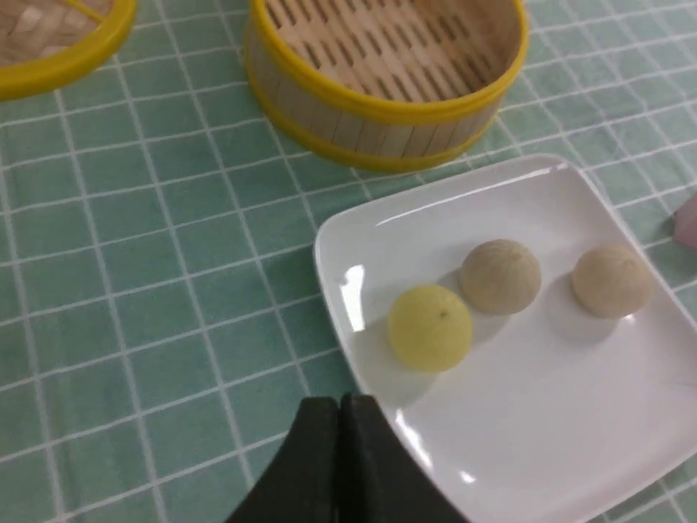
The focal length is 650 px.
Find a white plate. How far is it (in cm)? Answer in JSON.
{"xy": [583, 400], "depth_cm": 42.5}
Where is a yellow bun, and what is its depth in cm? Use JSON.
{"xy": [428, 314], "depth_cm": 39.0}
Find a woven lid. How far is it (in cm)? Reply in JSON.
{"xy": [15, 31], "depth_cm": 48.3}
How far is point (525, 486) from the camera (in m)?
0.387
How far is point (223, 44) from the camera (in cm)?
54.4
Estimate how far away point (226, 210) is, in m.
0.459
